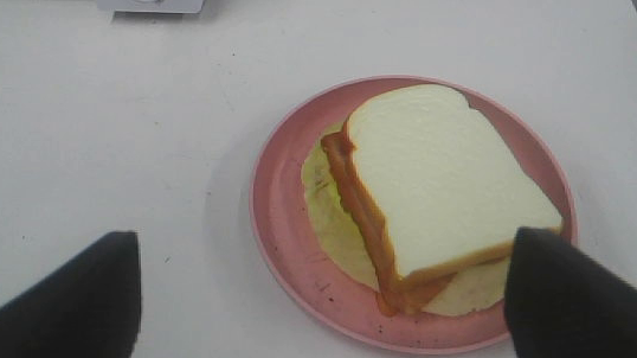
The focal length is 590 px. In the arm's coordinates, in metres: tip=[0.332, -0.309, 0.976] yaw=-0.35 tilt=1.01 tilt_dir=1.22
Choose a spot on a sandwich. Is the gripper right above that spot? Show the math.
Sandwich: pixel (437, 190)
Where the gripper would land: below the picture
Offset right in the picture ≈ 0.073 m
Offset up in the picture ≈ 0.134 m
Picture right, in the arm's axes = (cos(yaw), sin(yaw)) = (cos(-0.35), sin(-0.35)) = (0.939, -0.343)
Picture up, in the arm's axes = (-sin(yaw), cos(yaw)) = (0.343, 0.939)
Move = offset right * picture right + offset up * picture up = 0.073 * (0.939, -0.343) + 0.134 * (0.343, 0.939) = (0.115, 0.101) m
Target = tip + move = (0.332, -0.309) + (0.115, 0.101) = (0.447, -0.208) m
Length of the move = sqrt(0.115^2 + 0.101^2) = 0.153 m
Lined up (within 0.02 m)? 0.153 >= 0.02, so no
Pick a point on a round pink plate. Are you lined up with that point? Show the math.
Round pink plate: pixel (290, 249)
Where the gripper would land: below the picture
Offset right in the picture ≈ -0.017 m
Offset up in the picture ≈ 0.117 m
Picture right, in the arm's axes = (cos(yaw), sin(yaw)) = (cos(-0.35), sin(-0.35)) = (0.939, -0.343)
Picture up, in the arm's axes = (-sin(yaw), cos(yaw)) = (0.343, 0.939)
Move = offset right * picture right + offset up * picture up = -0.017 * (0.939, -0.343) + 0.117 * (0.343, 0.939) = (0.024, 0.116) m
Target = tip + move = (0.332, -0.309) + (0.024, 0.116) = (0.356, -0.193) m
Length of the move = sqrt(0.024^2 + 0.116^2) = 0.118 m
Lined up (within 0.02 m)? 0.118 >= 0.02, so no
